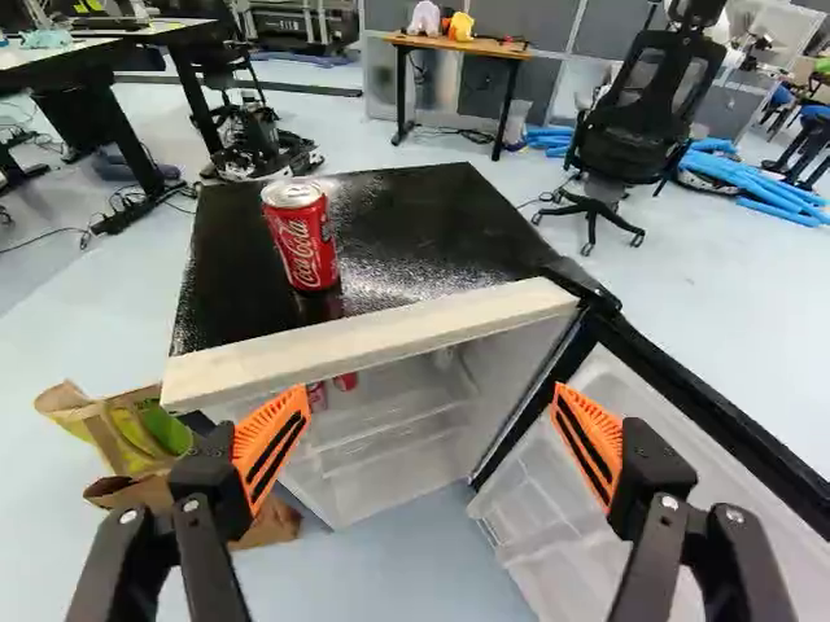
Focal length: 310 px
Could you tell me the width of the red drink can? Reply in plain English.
Around 5.6 centimetres, I'd say.
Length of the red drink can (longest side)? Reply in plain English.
About 11.4 centimetres.
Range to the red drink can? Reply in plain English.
I'd estimate 29.9 centimetres.
